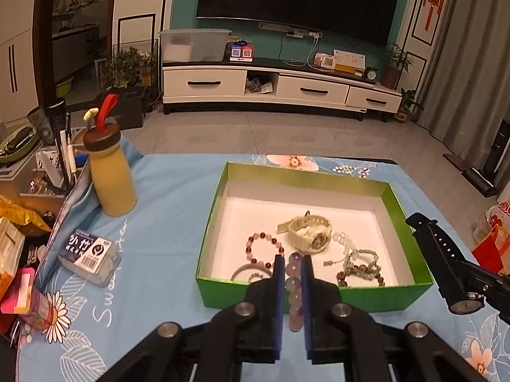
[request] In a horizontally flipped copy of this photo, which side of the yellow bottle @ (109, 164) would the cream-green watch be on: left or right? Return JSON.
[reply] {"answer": "left"}
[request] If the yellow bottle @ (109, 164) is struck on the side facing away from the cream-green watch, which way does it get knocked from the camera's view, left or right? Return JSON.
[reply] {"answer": "right"}
